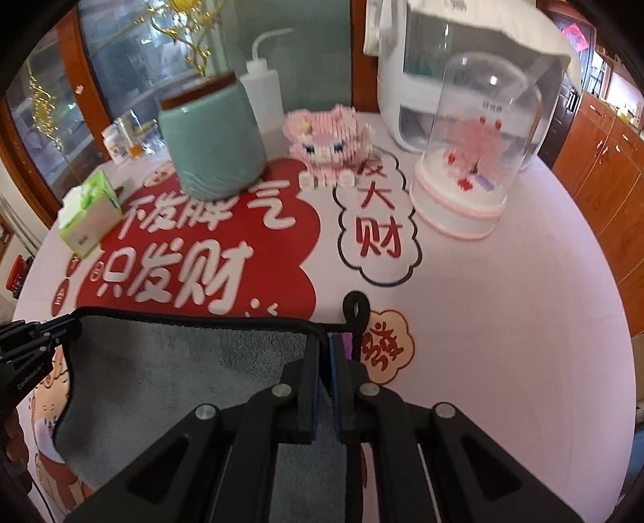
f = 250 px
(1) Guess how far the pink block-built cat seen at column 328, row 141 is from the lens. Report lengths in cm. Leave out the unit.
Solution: 21.6
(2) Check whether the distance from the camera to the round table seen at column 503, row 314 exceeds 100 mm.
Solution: Yes.
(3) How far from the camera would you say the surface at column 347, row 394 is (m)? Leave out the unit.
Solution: 0.073
